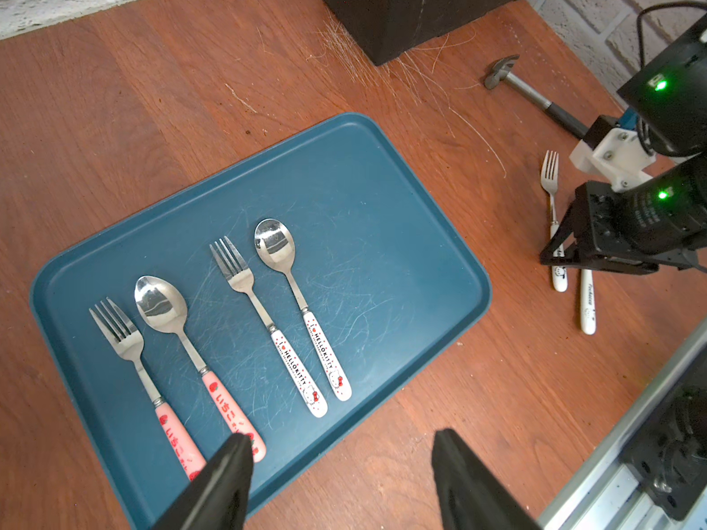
[INFO] the tray at column 388, row 189 along-axis offset from the gripper tips (cm): 28.9
[INFO] left or right from the gripper to the tray at column 388, row 189: right
[INFO] fingers-to-tray at column 388, row 189 vertical offset, tool frame (cm; use signs: + is up): 0.6
